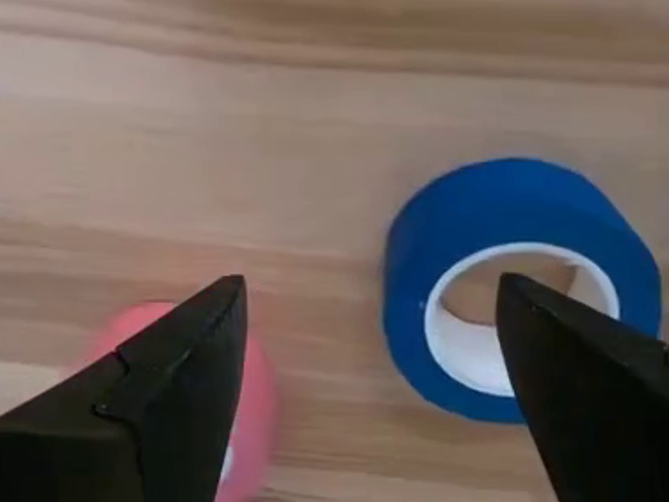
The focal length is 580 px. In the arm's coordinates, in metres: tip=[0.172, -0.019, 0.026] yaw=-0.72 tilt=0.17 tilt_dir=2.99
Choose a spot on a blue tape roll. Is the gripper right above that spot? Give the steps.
Blue tape roll: at (515, 205)
Spot straight below the gripper: (392, 197)
Error right in the image ≈ 0.027 m
Error up in the image ≈ 0.008 m
Image right, in the arm's axes = (cos(yaw), sin(yaw)) = (cos(-0.72), sin(-0.72)) = (0.752, -0.659)
Image up, in the arm's axes = (-sin(yaw), cos(yaw)) = (0.659, 0.752)
Move = error right * image right + error up * image up = 0.027 * (0.752, -0.659) + 0.008 * (0.659, 0.752) = (0.026, -0.012) m
Target = tip + move = (0.172, -0.019) + (0.026, -0.012) = (0.198, -0.031) m
Length of the move = sqrt(0.026^2 + (-0.012)^2) = 0.029 m
Lined up (within 0.02 m)? 0.029 >= 0.02, so no
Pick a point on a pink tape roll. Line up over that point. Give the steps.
Pink tape roll: at (253, 431)
Spot straight below the gripper: (392, 197)
Error right in the image ≈ -0.036 m
Error up in the image ≈ -0.074 m
Image right, in the arm's axes = (cos(yaw), sin(yaw)) = (cos(-0.72), sin(-0.72)) = (0.752, -0.659)
Image up, in the arm's axes = (-sin(yaw), cos(yaw)) = (0.659, 0.752)
Move = error right * image right + error up * image up = -0.036 * (0.752, -0.659) + (-0.074) * (0.659, 0.752) = (-0.076, -0.032) m
Target = tip + move = (0.172, -0.019) + (-0.076, -0.032) = (0.096, -0.051) m
Length of the move = sqrt((-0.076)^2 + (-0.032)^2) = 0.082 m
Lined up to begin with (within 0.02 m)? 0.082 >= 0.02, so no
